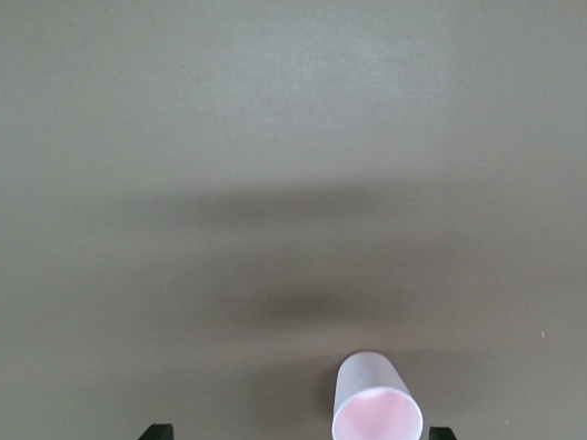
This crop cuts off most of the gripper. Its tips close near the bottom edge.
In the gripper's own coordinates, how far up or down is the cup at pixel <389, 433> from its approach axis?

Down by 10.1 cm

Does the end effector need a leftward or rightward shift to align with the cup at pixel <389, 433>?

Right

